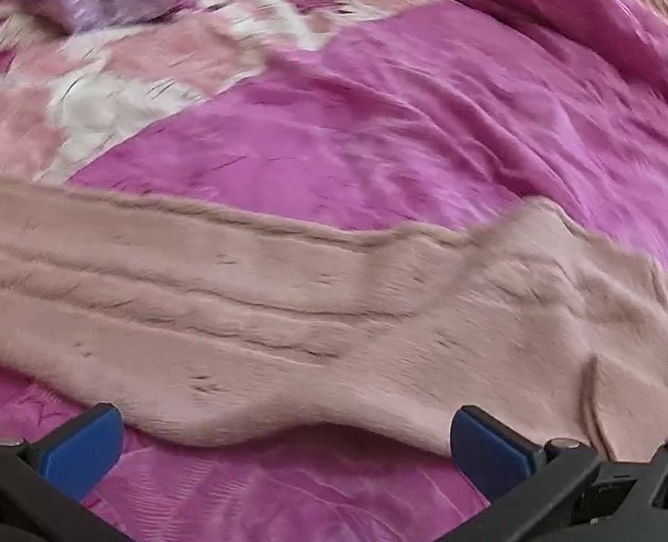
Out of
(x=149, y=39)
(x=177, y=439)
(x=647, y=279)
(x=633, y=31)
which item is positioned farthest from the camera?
(x=633, y=31)

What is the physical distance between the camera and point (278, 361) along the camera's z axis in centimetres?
20.1

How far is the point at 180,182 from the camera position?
265 millimetres

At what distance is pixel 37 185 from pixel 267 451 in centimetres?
17.9

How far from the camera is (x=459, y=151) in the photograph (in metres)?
0.34

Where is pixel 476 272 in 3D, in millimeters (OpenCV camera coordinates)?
(65, 0, 230)

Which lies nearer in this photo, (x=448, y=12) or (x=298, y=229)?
(x=298, y=229)

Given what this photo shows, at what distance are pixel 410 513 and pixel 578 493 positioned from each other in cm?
10.9

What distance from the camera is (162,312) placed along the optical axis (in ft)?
0.66

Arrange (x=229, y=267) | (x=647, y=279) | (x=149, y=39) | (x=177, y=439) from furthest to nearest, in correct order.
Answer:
1. (x=149, y=39)
2. (x=647, y=279)
3. (x=229, y=267)
4. (x=177, y=439)

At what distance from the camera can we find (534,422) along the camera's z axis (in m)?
0.20

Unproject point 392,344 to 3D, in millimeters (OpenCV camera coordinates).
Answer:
(22, 27, 190)

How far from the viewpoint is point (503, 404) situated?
0.20 metres

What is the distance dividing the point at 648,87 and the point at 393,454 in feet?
2.15

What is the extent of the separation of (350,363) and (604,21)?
24.76 inches

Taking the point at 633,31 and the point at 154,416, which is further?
the point at 633,31

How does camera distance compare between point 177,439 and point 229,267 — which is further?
point 229,267

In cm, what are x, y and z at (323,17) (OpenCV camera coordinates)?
(-0.6, -25.2, 47.2)

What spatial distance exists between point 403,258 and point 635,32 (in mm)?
568

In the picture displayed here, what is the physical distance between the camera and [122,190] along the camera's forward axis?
254mm

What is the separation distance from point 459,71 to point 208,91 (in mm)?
257

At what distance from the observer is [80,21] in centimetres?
35.9

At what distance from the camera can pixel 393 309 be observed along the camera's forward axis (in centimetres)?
22.9
